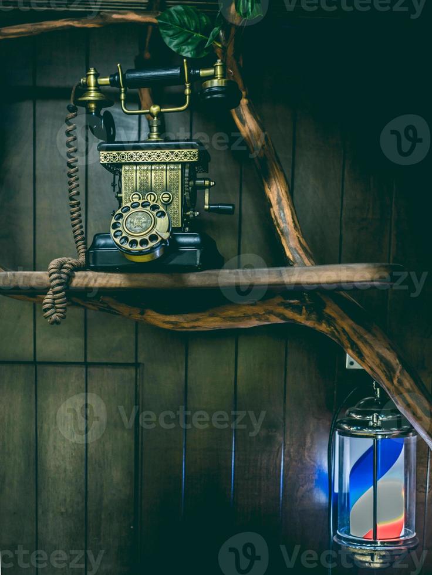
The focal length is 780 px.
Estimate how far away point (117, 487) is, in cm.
123.8
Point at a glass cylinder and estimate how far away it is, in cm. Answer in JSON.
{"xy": [375, 482], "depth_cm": 110.6}
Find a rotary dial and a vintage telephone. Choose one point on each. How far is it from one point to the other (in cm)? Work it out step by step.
Rotary dial: pixel (141, 230), depth: about 99.3 cm
Vintage telephone: pixel (144, 181), depth: about 104.7 cm
Difference in the image plane: about 7.0 cm
Depth difference = 104.7 - 99.3 = 5.4 cm
Distance = sqrt(difference in the image plane^2 + depth difference^2) = sqrt(7.0^2 + 5.4^2) = 8.8 cm
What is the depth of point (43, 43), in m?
1.24
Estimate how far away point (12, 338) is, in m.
1.24
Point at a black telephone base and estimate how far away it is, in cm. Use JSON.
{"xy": [171, 261], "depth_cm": 101.8}
